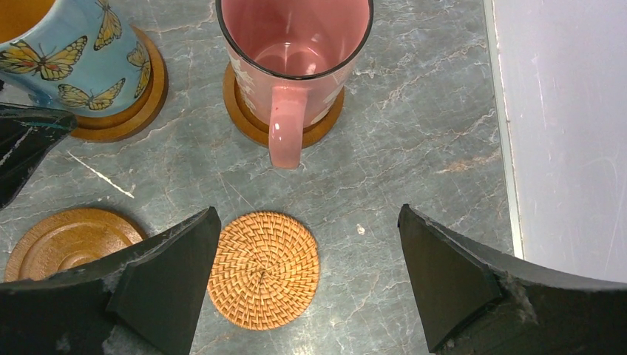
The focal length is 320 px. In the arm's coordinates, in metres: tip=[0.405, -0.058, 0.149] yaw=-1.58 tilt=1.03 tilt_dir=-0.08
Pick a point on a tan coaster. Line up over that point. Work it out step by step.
Tan coaster: pixel (255, 129)
Going straight down, the gripper lands at: (292, 218)
Gap right in the image ≈ -0.034 m
Gap up in the image ≈ 0.077 m
Image right, in the arm's axes = (cos(yaw), sin(yaw)) = (cos(-1.58), sin(-1.58)) = (-0.009, -1.000)
Image up, in the arm's axes = (-sin(yaw), cos(yaw)) = (1.000, -0.009)
Move = gap right × image right + gap up × image up = -0.034 × (-0.009, -1.000) + 0.077 × (1.000, -0.009) = (0.077, 0.033) m
New position = tip + move = (0.405, -0.058) + (0.077, 0.033) = (0.482, -0.025) m
Distance to move = √(0.077² + 0.033²) = 0.084 m
Lined up already (within 0.02 m)? 0.084 ≥ 0.02, so no
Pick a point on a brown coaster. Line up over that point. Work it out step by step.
Brown coaster: pixel (262, 286)
Going straight down, the gripper lands at: (292, 218)
Gap right in the image ≈ -0.025 m
Gap up in the image ≈ -0.057 m
Image right, in the arm's axes = (cos(yaw), sin(yaw)) = (cos(-1.58), sin(-1.58)) = (-0.009, -1.000)
Image up, in the arm's axes = (-sin(yaw), cos(yaw)) = (1.000, -0.009)
Move = gap right × image right + gap up × image up = -0.025 × (-0.009, -1.000) + (-0.057) × (1.000, -0.009) = (-0.057, 0.026) m
New position = tip + move = (0.405, -0.058) + (-0.057, 0.026) = (0.348, -0.032) m
Distance to move = √((-0.057)² + 0.026²) = 0.063 m
Lined up already (within 0.02 m)? 0.063 ≥ 0.02, so no
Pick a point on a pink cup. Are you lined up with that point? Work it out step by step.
Pink cup: pixel (294, 38)
Going straight down, the gripper lands at: (292, 218)
Gap right in the image ≈ 0.000 m
Gap up in the image ≈ 0.154 m
Image right, in the arm's axes = (cos(yaw), sin(yaw)) = (cos(-1.58), sin(-1.58)) = (-0.009, -1.000)
Image up, in the arm's axes = (-sin(yaw), cos(yaw)) = (1.000, -0.009)
Move = gap right × image right + gap up × image up = 0.000 × (-0.009, -1.000) + 0.154 × (1.000, -0.009) = (0.154, -0.001) m
New position = tip + move = (0.405, -0.058) + (0.154, -0.001) = (0.559, -0.059) m
Distance to move = √(0.154² + (-0.001)²) = 0.154 m
Lined up (within 0.02 m)? 0.154 ≥ 0.02, so no
